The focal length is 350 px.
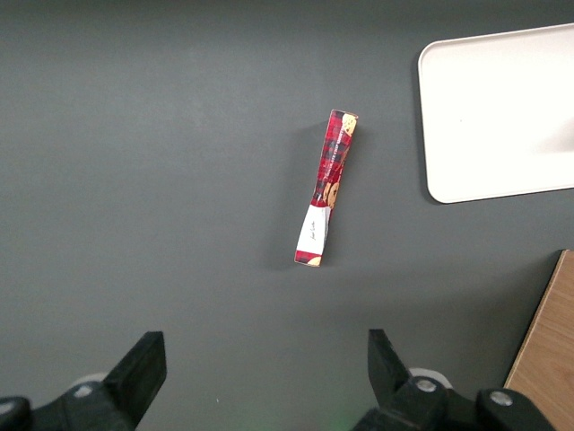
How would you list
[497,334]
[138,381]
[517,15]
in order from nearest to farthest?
[138,381] → [517,15] → [497,334]

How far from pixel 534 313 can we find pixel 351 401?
0.369 meters

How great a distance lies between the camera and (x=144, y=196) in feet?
1.984

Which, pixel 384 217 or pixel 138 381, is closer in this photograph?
pixel 138 381

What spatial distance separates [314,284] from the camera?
24.45 inches

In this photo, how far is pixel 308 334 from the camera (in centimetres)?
63.2

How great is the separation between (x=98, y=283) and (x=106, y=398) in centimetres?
60.3

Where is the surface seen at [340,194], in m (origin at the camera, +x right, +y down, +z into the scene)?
(0.088, -0.045, 0.603)

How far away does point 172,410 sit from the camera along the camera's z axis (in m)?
0.652

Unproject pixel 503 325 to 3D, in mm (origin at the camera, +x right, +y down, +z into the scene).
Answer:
(389, 191, 628)

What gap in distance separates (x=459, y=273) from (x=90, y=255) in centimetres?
66.0

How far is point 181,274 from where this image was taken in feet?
2.036

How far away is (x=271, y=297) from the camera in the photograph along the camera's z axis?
0.625 metres

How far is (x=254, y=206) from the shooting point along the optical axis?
0.606 meters

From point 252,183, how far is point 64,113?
1.123 ft

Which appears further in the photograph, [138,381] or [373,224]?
[373,224]

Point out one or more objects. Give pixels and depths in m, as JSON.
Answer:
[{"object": "tray", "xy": [502, 108], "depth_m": 0.582}, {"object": "red cookie box", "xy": [327, 188], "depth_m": 0.519}]

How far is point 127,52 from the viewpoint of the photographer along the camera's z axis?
0.578m
